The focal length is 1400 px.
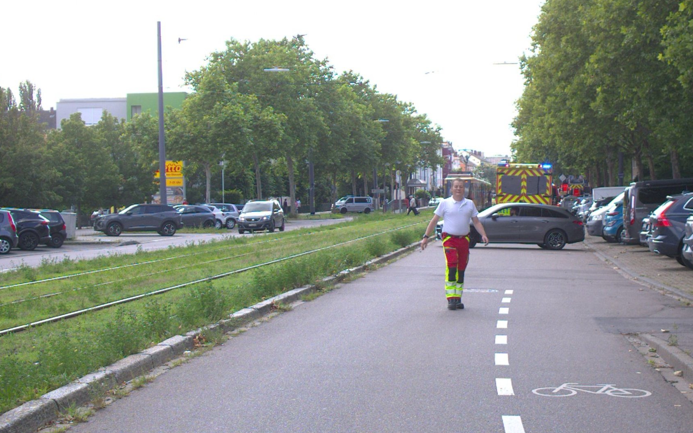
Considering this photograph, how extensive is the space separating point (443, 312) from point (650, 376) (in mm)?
6617

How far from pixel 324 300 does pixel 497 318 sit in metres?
3.19

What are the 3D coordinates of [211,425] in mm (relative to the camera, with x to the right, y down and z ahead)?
(-884, 1355, 9136)

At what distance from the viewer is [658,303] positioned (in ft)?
66.1

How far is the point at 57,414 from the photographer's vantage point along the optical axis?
8.97m

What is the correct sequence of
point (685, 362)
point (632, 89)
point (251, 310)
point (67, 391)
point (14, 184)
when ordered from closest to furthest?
point (67, 391)
point (685, 362)
point (251, 310)
point (632, 89)
point (14, 184)

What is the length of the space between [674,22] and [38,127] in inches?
1672

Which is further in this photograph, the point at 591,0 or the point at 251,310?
the point at 591,0

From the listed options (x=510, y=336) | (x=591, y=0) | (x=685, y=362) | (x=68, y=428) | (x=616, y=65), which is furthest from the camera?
(x=591, y=0)

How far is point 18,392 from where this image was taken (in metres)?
9.24

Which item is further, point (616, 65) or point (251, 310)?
point (616, 65)

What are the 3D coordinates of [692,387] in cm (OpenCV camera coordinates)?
(276, 135, 1115)

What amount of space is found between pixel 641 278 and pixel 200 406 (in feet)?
61.1

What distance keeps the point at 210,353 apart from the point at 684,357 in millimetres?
4311

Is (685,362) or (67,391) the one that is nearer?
(67,391)

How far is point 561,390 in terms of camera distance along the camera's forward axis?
1078 cm

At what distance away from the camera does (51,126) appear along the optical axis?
6964 cm

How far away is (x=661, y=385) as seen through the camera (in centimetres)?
1120

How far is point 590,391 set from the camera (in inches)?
425

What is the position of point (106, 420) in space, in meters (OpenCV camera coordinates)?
(-1.56, 1.32, 9.11)

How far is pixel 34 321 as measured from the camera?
1720 centimetres

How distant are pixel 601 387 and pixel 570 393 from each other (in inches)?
22.2

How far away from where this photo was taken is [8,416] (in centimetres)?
880
